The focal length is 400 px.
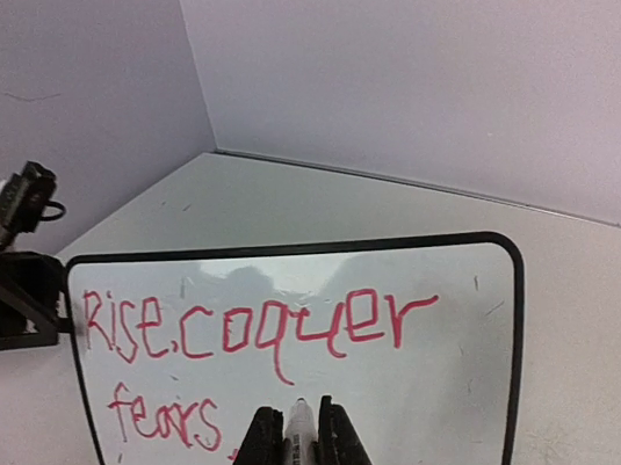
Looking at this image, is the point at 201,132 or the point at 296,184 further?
the point at 201,132

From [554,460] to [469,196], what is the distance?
403mm

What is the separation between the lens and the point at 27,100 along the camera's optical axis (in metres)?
0.53

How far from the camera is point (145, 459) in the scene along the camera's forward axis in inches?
9.63

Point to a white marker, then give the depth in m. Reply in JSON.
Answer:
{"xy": [303, 453], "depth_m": 0.077}

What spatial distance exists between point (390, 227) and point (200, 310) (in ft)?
1.20

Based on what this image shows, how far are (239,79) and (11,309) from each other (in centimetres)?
64.7

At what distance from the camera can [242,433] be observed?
226mm

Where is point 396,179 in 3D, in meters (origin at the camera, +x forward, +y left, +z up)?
(0.684, -0.150, 0.093)

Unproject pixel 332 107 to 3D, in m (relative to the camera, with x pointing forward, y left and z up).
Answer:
(0.678, -0.039, 0.219)

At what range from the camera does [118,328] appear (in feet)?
0.80

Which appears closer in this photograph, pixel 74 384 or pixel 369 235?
pixel 74 384

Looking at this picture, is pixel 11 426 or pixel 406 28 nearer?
pixel 11 426

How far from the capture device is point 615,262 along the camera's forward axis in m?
0.41

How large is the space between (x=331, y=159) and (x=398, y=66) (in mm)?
234

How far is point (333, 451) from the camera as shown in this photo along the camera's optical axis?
7.2cm

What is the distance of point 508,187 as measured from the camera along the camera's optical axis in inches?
22.38

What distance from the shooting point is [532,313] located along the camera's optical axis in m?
0.38
